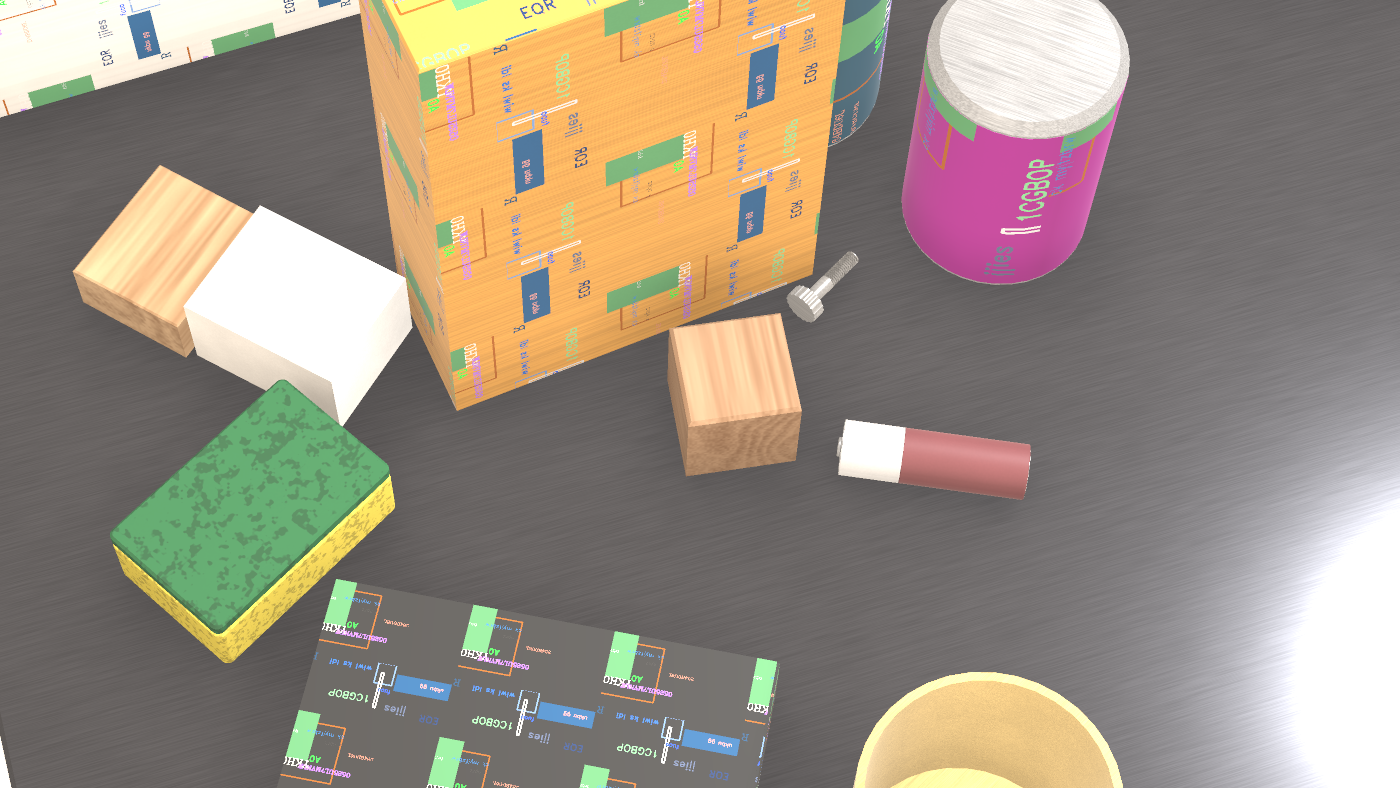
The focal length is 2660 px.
1. what depth is the cube @ <733, 394> at
Options: 23 inches | 38 inches
38 inches
2. what depth is the sponge @ <254, 520> at
Options: 37 inches | 103 inches | 170 inches | 62 inches
37 inches
3. what depth is pixel <130, 222> at
Options: 40 inches | 24 inches
40 inches
